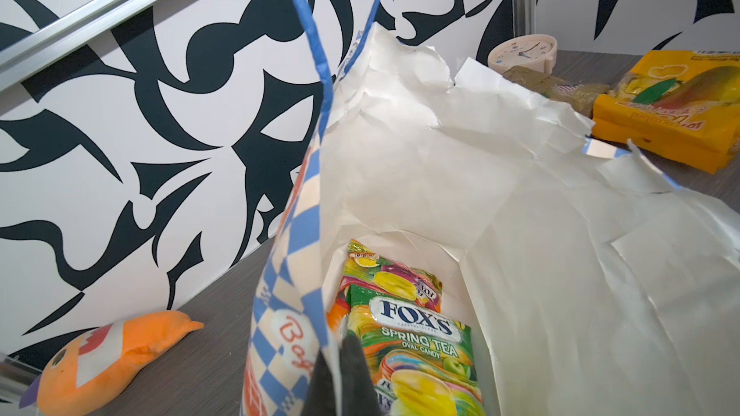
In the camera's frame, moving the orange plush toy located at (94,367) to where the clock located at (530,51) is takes 73.5 cm right, 49.6 cm up and 19.4 cm forward.
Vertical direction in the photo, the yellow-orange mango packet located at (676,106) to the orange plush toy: down.
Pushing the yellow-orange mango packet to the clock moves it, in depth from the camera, farther
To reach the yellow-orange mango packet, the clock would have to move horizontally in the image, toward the right.
